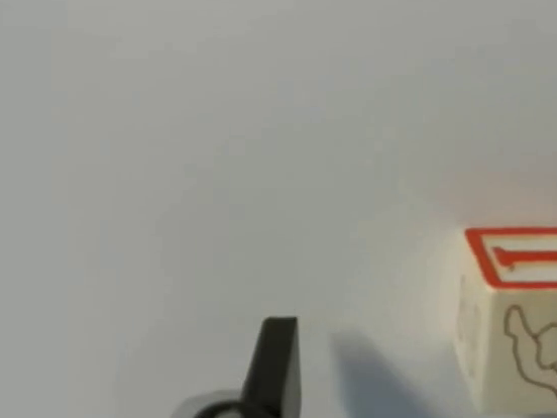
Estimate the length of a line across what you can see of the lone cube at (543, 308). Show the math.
Physical size ≈ 4.0 cm
Edge pixels: (541, 414), (546, 227)
Size in the image = sqrt((546 - 541)^2 + (414 - 227)^2) = 187 px
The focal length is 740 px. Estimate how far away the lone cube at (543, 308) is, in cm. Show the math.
Depth = focal length * physical size / size in the image = 740 * 4.0 / 187 = 15.8 cm
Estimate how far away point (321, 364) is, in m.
0.179
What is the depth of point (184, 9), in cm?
14.2
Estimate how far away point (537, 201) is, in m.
0.164
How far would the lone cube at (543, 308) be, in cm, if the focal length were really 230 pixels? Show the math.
Depth = focal length * physical size / size in the image = 230 * 4.0 / 187 = 4.9 cm
